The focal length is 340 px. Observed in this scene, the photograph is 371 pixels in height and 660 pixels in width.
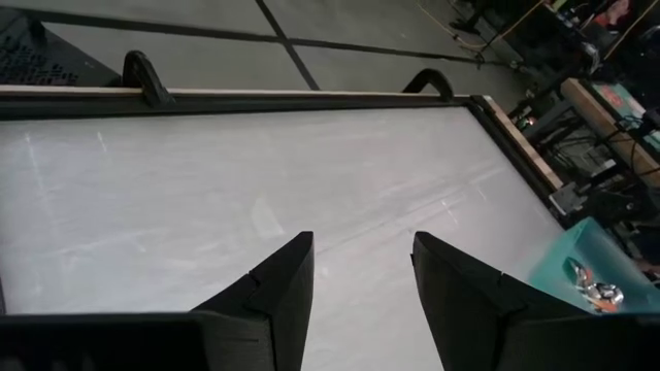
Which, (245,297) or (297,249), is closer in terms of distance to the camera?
(245,297)

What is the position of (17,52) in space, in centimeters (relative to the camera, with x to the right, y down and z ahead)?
(-60.6, -26.2, 63.5)

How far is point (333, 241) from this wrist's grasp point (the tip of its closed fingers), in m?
0.284

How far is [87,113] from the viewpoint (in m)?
0.324

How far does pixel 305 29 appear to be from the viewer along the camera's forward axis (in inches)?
95.47

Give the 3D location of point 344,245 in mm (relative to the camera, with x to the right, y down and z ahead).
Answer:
(14, 67, 395)

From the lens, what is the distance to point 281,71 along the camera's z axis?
199.1cm

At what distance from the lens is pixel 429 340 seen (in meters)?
0.376

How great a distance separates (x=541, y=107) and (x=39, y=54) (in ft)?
9.107

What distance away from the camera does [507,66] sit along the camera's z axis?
4435mm

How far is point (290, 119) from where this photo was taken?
0.473 m

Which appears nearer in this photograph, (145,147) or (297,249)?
(297,249)

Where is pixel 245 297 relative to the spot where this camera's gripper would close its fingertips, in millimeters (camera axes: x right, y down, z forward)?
(-27, 2, -45)

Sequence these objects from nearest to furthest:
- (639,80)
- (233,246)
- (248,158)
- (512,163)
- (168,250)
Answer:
(168,250)
(233,246)
(248,158)
(512,163)
(639,80)

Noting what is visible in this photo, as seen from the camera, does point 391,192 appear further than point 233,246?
Yes

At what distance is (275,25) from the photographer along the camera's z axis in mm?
2266

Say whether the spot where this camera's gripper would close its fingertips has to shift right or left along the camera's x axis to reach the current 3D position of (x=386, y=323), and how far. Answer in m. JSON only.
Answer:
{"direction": "right", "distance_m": 0.047}

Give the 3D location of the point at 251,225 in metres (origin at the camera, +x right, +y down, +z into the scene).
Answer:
(-0.086, 0.038, 0.349)

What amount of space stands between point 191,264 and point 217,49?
1.809 m

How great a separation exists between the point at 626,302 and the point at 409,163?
514 millimetres

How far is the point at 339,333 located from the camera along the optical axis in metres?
0.328

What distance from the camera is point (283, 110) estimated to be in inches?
18.59

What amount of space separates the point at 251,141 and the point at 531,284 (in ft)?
1.568

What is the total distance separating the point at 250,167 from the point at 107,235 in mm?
159

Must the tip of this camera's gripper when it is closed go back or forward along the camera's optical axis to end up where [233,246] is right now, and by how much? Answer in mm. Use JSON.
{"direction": "forward", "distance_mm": 217}

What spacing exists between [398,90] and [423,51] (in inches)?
39.68

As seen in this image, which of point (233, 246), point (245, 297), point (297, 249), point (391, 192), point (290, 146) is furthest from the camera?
point (391, 192)
